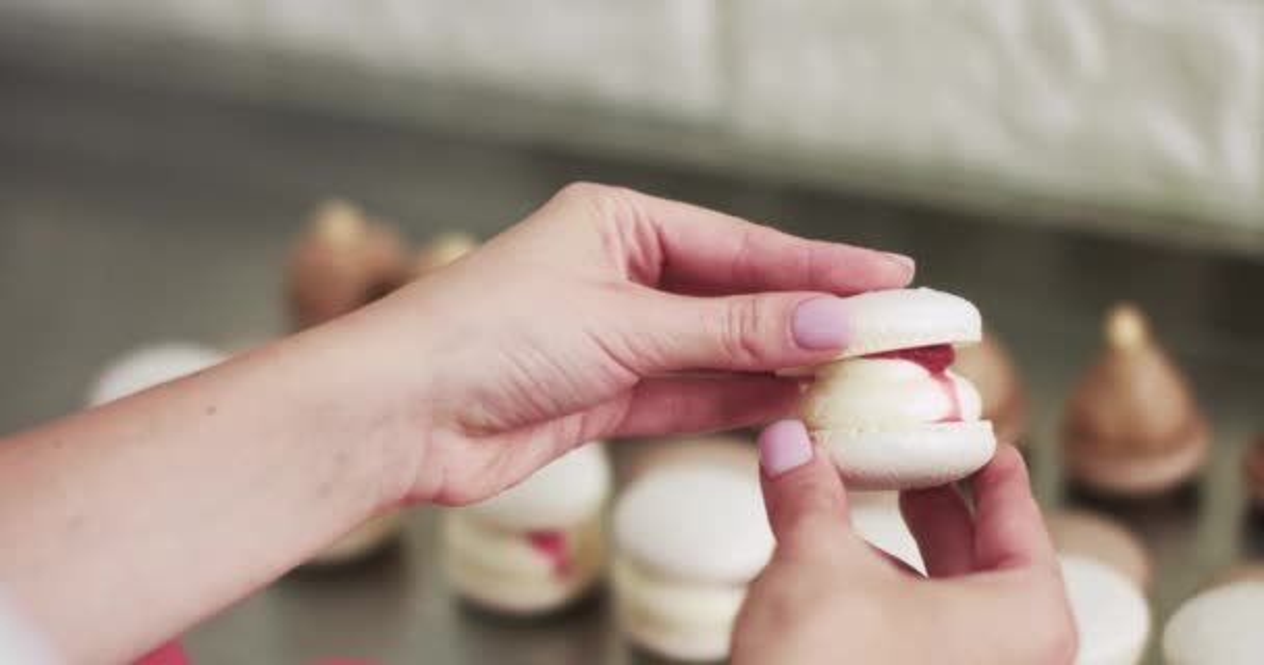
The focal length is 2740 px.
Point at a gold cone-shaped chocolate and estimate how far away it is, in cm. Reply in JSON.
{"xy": [1134, 416], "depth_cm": 91.2}
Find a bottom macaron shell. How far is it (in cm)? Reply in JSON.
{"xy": [909, 454], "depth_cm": 67.4}
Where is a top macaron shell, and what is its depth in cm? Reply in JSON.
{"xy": [905, 323], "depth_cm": 67.5}
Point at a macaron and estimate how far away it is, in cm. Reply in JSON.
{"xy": [901, 393], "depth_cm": 68.4}
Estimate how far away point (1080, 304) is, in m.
1.005
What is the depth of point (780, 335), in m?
0.677
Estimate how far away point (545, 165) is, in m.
1.099
